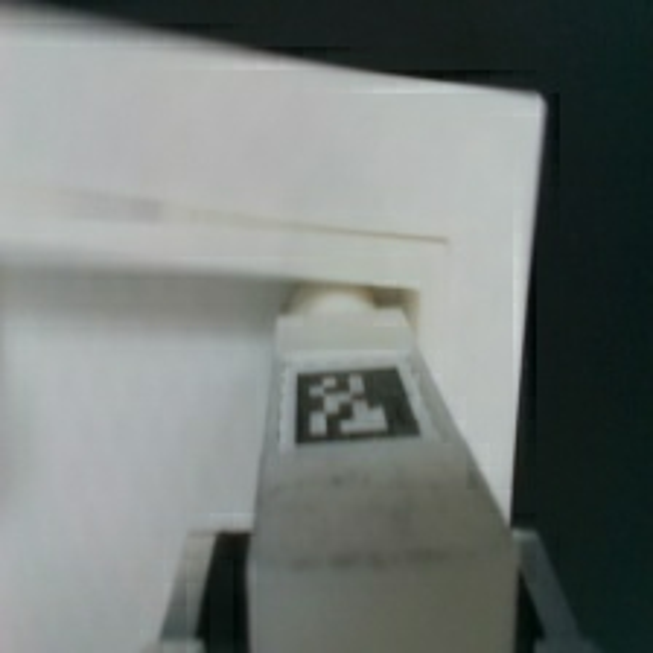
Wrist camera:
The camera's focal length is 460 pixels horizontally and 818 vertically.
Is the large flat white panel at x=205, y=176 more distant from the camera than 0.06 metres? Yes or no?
Yes
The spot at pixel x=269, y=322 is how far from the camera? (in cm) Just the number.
13.9
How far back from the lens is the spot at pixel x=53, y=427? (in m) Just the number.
0.141
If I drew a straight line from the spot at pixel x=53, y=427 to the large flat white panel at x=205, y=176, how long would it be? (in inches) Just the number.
2.9
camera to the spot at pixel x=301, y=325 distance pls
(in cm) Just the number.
11.1
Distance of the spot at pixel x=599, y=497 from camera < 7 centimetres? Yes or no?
No
